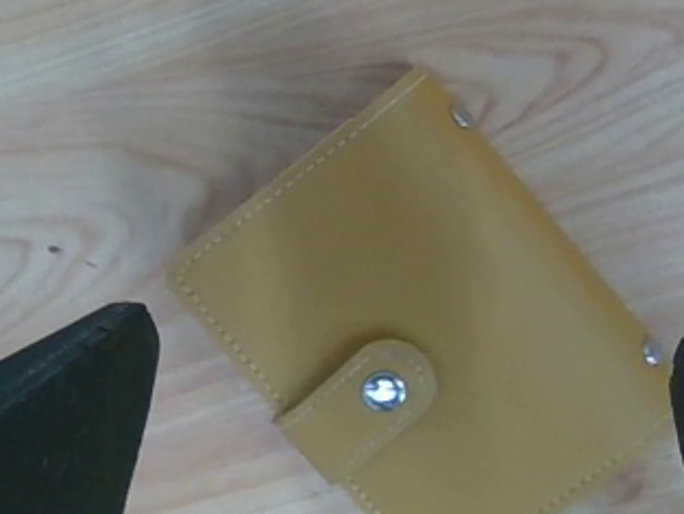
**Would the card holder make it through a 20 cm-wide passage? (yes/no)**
yes

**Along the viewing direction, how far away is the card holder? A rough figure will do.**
22 cm

